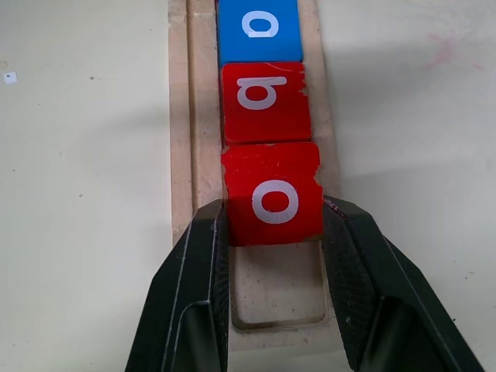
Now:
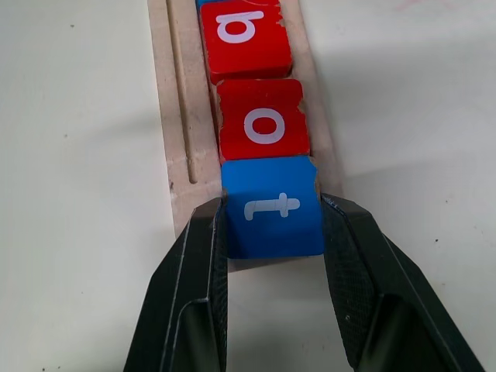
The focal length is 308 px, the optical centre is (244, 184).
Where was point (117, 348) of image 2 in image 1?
out of view
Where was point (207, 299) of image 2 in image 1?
on the gripper
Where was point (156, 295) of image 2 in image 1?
on the gripper
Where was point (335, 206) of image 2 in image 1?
on the gripper
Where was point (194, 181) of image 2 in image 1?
moved
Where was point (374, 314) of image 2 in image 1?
on the gripper
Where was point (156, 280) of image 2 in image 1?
on the gripper
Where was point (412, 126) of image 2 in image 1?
[435, 187]
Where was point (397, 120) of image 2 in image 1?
[420, 179]
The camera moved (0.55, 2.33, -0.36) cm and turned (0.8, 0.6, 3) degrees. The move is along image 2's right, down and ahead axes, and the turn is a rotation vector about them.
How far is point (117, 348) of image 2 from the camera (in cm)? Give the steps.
Same point in image 1: out of view, so can't triangulate
Estimated depth ≈ 10.7 cm
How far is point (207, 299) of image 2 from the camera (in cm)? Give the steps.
Same point in image 1: it moves with the camera, so can't triangulate
Estimated depth ≈ 6.0 cm
